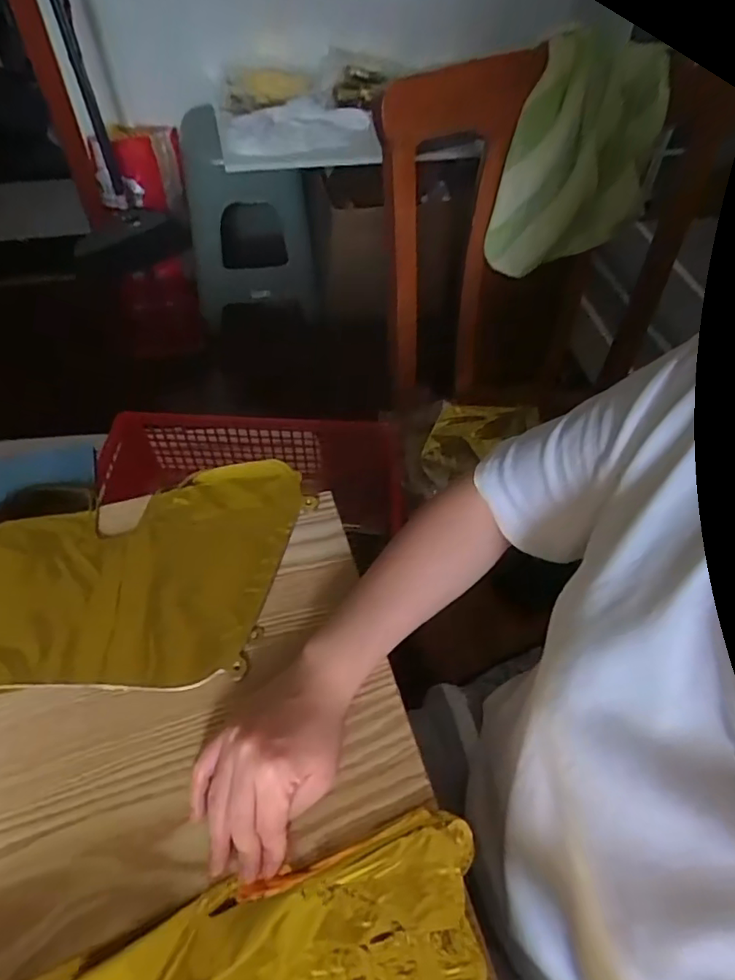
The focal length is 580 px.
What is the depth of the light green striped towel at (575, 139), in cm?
74.6
